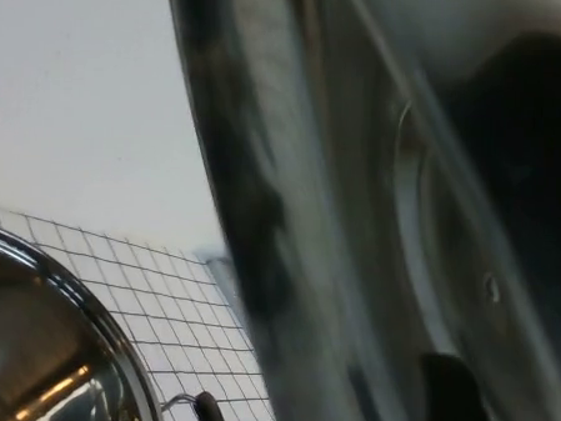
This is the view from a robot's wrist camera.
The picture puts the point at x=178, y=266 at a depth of 106.7 centimetres.
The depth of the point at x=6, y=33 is 62.1 centimetres.
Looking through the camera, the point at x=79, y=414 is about 55.4 centimetres away.
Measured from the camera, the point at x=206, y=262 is 115.1 centimetres away.
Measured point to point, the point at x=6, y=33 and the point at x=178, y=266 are 50.5 centimetres apart.
